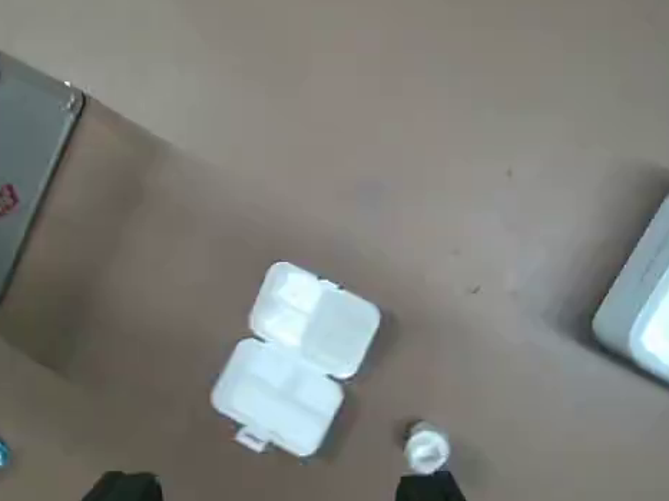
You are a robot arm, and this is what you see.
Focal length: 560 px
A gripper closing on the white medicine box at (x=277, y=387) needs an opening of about 10 centimetres.
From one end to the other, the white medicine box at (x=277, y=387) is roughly 17 centimetres.
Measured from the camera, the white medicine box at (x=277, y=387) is 51 centimetres away.
